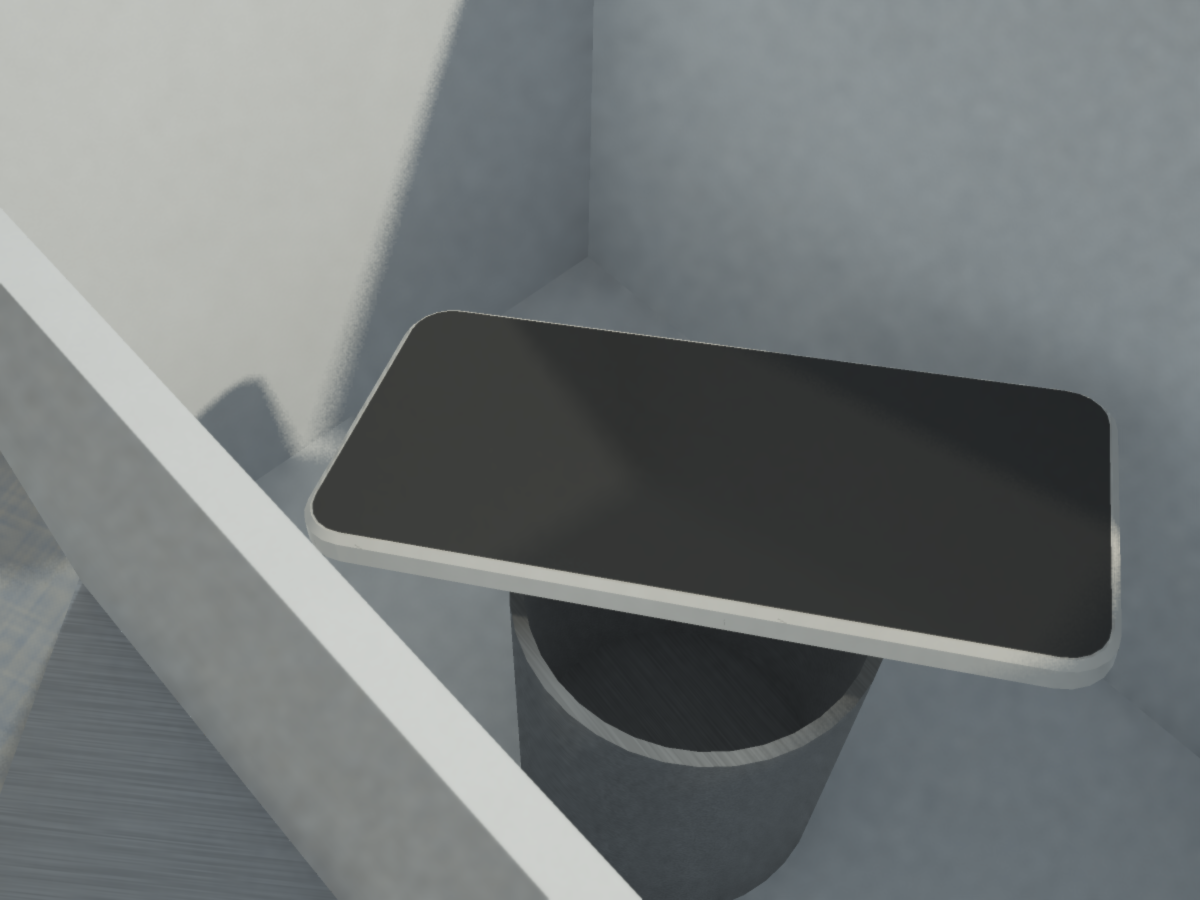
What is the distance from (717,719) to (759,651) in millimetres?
22

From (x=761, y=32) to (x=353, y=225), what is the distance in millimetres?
119

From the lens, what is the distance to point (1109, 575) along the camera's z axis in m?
0.25

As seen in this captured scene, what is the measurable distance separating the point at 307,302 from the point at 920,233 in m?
0.17

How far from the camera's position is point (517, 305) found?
44.6 centimetres

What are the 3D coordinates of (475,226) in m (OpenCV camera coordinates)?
(-0.037, -0.067, 0.401)

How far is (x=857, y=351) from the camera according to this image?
37.3cm

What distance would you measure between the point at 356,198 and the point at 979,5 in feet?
0.54

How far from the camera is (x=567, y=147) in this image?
408 mm

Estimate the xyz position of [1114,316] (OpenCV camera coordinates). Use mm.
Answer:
(114, -29, 294)

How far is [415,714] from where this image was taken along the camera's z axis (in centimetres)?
13.2

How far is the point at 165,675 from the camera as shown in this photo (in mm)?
344

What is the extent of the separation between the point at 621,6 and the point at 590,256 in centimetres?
10.8

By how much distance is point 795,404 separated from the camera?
0.945ft

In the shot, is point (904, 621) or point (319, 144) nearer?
point (904, 621)

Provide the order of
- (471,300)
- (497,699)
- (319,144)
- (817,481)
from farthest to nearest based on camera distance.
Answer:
(471,300) → (497,699) → (319,144) → (817,481)

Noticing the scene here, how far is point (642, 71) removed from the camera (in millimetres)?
374

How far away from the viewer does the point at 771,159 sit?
1.158ft

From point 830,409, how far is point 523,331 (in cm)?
7.4

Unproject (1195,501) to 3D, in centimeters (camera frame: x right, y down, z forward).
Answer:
(13.7, 1.2, 30.7)

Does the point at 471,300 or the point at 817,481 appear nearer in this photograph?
the point at 817,481

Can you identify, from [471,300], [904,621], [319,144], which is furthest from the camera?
[471,300]
